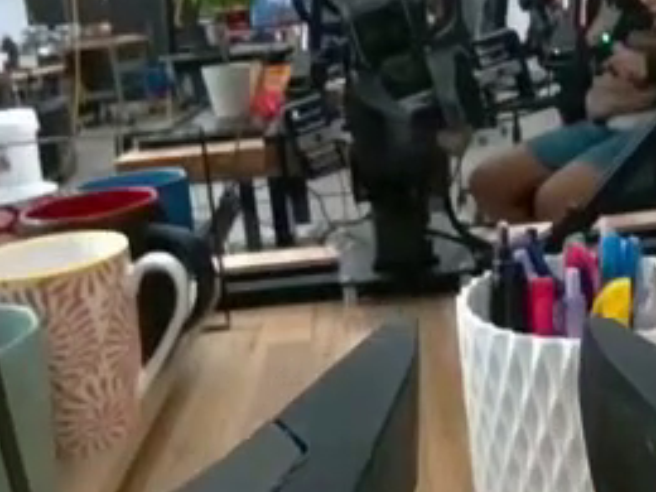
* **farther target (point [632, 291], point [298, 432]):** Point [632, 291].
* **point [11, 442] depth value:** 35.4 cm.
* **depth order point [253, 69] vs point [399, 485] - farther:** Point [253, 69].
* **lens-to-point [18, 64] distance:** 485.0 cm.
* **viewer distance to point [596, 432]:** 9.2 cm.
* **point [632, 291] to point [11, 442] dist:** 26.3 cm.
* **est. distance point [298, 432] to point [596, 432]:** 3.8 cm.
